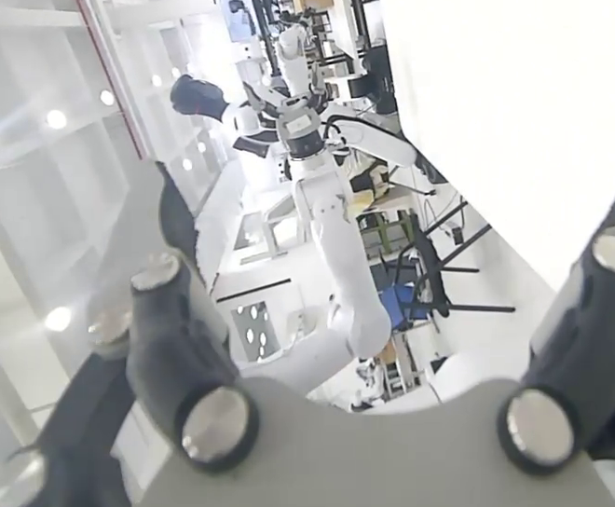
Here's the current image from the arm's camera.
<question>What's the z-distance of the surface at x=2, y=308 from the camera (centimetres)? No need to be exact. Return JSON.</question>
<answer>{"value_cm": 383}</answer>
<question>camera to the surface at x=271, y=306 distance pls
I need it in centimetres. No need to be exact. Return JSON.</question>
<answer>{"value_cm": 490}</answer>
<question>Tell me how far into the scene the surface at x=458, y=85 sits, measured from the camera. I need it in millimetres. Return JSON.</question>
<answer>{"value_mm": 458}</answer>
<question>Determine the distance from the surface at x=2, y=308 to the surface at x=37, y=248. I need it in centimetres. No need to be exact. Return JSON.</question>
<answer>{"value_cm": 51}</answer>
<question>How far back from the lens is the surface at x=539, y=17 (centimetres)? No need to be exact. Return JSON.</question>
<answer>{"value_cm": 23}</answer>
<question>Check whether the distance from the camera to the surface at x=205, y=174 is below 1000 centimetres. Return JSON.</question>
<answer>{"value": true}</answer>
